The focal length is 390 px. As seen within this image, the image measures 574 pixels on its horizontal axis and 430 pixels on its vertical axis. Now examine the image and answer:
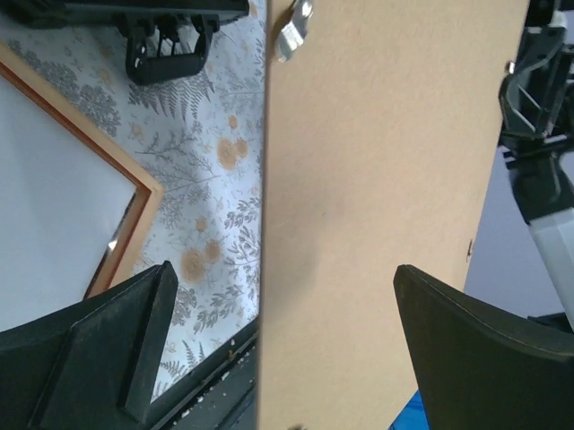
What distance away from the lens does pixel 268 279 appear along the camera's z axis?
0.421ft

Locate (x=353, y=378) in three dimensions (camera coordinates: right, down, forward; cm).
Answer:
(3.6, 8.9, 20.7)

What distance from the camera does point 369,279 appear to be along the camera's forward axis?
0.607 ft

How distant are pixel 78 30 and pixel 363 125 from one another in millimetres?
336

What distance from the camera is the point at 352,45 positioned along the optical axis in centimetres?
13.1

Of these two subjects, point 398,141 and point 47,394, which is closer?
point 47,394

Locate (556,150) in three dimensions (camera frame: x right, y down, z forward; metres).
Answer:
(0.299, -0.071, 0.421)

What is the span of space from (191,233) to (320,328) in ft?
1.057

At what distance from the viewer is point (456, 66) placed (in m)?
0.219

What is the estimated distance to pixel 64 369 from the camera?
76 millimetres

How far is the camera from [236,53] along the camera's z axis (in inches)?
23.49

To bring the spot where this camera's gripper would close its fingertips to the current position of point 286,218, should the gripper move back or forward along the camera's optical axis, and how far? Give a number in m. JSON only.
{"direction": "back", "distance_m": 0.023}

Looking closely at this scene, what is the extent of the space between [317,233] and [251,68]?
552 mm

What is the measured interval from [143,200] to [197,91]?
0.617 feet

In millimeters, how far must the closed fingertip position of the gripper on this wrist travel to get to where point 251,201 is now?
437

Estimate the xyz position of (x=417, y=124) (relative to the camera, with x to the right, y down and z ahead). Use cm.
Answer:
(6.3, -4.4, 18.7)

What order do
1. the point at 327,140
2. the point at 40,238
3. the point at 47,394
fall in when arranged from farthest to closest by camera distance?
1. the point at 40,238
2. the point at 327,140
3. the point at 47,394

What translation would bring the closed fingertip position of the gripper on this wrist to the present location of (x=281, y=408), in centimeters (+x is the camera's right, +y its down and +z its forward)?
(-0.1, 6.1, 1.1)

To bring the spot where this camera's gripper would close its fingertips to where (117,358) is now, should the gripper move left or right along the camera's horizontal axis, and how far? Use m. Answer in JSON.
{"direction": "left", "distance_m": 0.043}

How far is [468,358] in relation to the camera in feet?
0.286

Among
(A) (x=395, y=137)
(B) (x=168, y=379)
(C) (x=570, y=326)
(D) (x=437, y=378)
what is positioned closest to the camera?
(D) (x=437, y=378)

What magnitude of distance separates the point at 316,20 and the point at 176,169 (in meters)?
0.362

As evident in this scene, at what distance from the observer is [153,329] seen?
4.85 inches

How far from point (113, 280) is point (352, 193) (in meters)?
0.267

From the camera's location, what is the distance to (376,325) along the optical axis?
209mm

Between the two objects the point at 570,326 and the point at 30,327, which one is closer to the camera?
the point at 30,327

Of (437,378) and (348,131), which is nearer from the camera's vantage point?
(437,378)
